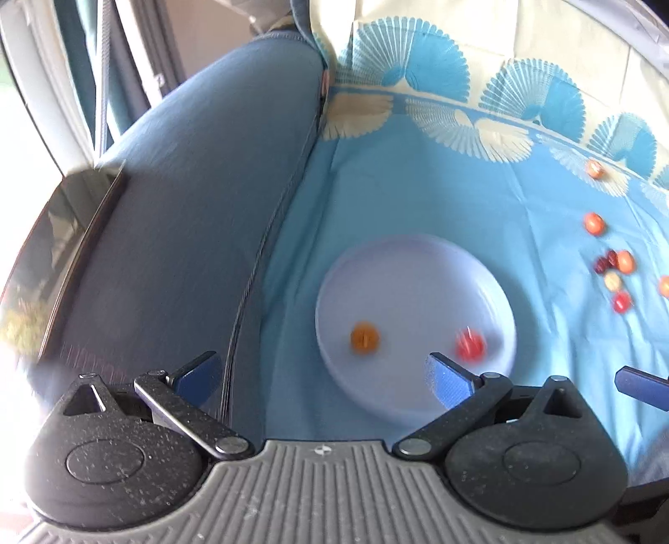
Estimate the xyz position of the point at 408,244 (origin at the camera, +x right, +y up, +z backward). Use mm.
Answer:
(88, 38, -326)

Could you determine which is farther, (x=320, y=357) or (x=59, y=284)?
(x=320, y=357)

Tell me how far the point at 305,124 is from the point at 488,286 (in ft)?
1.080

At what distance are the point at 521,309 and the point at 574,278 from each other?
0.116 metres

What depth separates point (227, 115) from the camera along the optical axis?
0.896 ft

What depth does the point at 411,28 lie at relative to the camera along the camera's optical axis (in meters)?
0.409

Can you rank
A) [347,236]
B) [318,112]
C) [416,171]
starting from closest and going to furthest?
[347,236]
[416,171]
[318,112]

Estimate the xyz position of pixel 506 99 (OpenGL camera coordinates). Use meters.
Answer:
(0.359, 0.358, -0.465)

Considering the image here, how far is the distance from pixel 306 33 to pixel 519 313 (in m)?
0.575

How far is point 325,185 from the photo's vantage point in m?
0.411

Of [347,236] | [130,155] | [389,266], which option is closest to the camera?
[130,155]

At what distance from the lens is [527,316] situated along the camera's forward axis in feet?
0.959

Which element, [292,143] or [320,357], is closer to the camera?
[320,357]

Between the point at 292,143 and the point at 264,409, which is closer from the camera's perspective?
the point at 264,409

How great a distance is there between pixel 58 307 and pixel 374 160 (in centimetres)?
43.1

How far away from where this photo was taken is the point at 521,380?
25.3cm

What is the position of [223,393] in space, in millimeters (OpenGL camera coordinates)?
(-74, -82, -206)

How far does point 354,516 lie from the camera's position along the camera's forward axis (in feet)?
0.135

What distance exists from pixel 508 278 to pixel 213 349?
0.321 m

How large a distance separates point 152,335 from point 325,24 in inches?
22.78

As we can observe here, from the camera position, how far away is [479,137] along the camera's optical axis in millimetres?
484

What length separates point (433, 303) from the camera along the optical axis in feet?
0.979

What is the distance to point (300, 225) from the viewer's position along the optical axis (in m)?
0.371
